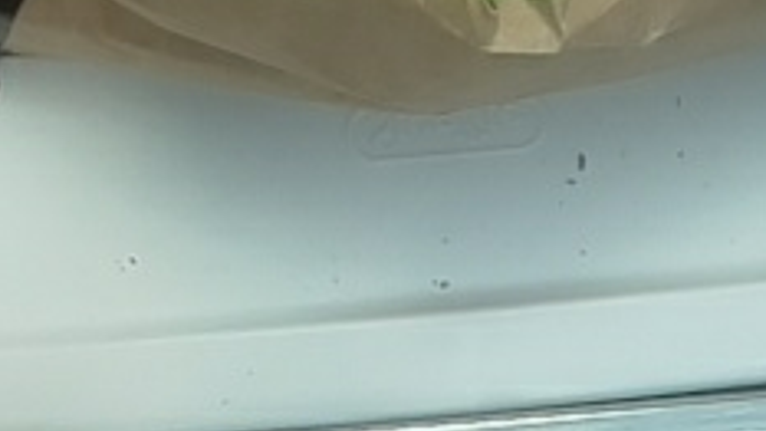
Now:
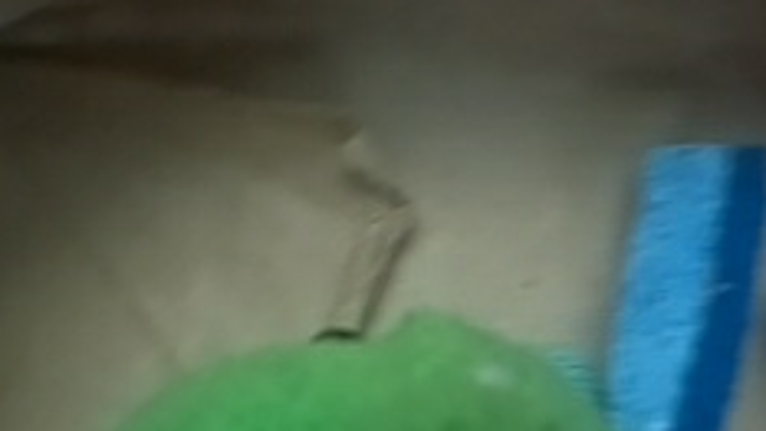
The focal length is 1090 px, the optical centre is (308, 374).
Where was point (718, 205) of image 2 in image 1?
out of view
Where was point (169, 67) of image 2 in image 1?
out of view
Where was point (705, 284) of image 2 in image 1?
out of view
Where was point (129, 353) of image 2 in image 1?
out of view
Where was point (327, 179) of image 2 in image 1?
out of view
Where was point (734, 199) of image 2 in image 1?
out of view
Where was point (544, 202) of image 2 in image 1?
out of view
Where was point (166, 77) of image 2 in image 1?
out of view
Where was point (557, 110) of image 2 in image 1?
out of view
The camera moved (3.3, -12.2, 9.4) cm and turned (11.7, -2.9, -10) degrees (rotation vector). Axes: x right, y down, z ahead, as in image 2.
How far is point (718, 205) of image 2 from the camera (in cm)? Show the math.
Same point in image 1: out of view, so can't triangulate
Depth: about 18.9 cm
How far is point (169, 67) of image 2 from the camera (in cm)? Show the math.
Same point in image 1: out of view, so can't triangulate
Depth: about 22.1 cm
